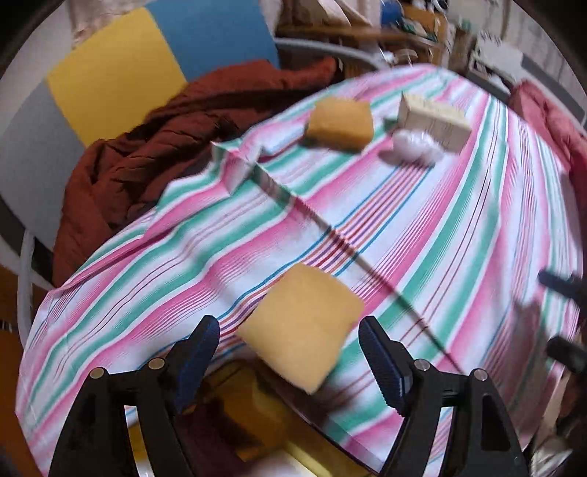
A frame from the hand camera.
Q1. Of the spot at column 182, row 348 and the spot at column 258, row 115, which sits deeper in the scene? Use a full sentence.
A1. Between the spot at column 182, row 348 and the spot at column 258, row 115, the more distant from the lens is the spot at column 258, row 115.

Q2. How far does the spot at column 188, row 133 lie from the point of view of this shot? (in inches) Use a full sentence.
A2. By my estimate, the spot at column 188, row 133 is 11.4 inches from the camera.

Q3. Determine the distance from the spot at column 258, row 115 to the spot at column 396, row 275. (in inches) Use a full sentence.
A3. From the spot at column 258, row 115 to the spot at column 396, row 275 it is 12.9 inches.

